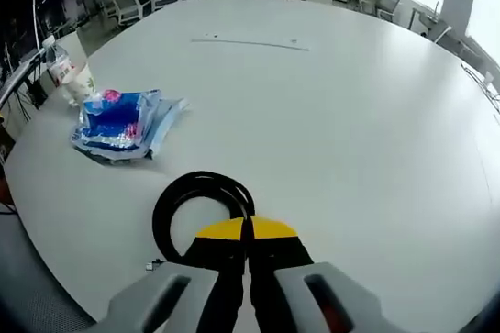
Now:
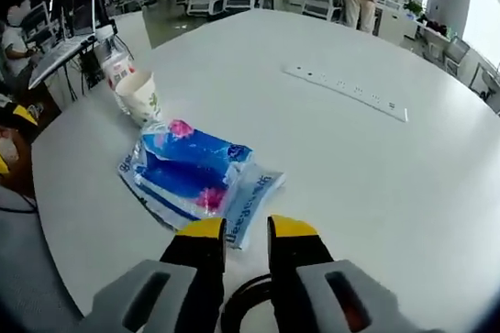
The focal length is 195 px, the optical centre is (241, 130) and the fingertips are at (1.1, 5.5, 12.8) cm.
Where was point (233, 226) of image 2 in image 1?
[149, 142]
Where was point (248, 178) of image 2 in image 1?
[160, 111]
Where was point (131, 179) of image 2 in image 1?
[80, 142]
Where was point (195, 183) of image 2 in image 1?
[122, 123]
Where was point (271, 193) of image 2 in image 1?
[175, 114]
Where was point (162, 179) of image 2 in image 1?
[101, 130]
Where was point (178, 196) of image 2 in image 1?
[112, 137]
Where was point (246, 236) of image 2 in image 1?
[155, 143]
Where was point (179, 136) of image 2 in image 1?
[110, 100]
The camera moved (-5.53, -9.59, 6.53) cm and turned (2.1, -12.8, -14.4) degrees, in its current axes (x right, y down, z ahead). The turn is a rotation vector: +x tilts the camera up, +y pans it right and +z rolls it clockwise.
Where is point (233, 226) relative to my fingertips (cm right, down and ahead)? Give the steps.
In image 1: (149, 142)
Lens distortion: too large to triangulate
Depth by eye ≈ 17.9 cm
Right of the camera ≈ -0.8 cm
Down from the camera ≈ 9.6 cm
Offset = (right, down, depth) - fingertips = (-0.8, 9.6, 17.9) - (1.1, 5.5, 12.8) = (-1.9, 4.1, 5.1) cm
Between the fingers? no
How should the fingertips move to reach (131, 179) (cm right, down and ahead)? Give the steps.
In image 1: (80, 142)
Lens distortion: too large to triangulate
Depth by eye ≈ 22.9 cm
Right of the camera ≈ -15.0 cm
Down from the camera ≈ 6.6 cm
Offset = (right, down, depth) - fingertips = (-15.0, 6.6, 22.9) - (1.1, 5.5, 12.8) = (-16.1, 1.1, 10.1) cm
Between the fingers? no
